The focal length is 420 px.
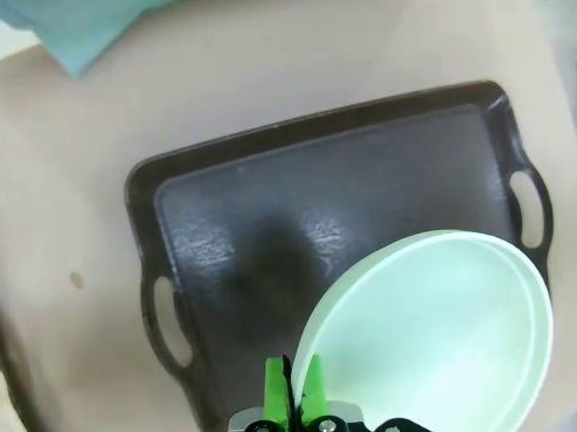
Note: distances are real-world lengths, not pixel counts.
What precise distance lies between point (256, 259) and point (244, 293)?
0.106ft

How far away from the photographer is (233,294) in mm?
373

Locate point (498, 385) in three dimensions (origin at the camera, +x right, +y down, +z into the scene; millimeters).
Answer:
(99, 78, 171)

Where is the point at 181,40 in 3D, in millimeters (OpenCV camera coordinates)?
(-98, -164, 364)

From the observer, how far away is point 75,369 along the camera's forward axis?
34.4cm

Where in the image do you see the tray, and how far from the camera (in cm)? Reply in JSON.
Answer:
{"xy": [251, 232], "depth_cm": 37.6}

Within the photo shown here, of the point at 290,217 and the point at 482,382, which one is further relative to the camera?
the point at 290,217

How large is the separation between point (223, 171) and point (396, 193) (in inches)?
6.67

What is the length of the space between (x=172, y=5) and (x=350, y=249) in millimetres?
289

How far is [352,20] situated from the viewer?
16.21 inches

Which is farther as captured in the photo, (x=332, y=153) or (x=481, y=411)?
(x=332, y=153)

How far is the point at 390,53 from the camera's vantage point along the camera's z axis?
0.42 meters

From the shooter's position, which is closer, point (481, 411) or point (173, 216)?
point (481, 411)

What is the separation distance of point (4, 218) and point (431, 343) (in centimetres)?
35.7

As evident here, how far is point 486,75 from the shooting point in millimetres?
460

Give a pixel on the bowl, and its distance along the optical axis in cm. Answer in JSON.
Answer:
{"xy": [449, 338], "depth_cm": 16.6}

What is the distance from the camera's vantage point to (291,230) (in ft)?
1.26

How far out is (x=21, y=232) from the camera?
12.92 inches

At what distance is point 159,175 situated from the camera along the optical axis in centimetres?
36.0
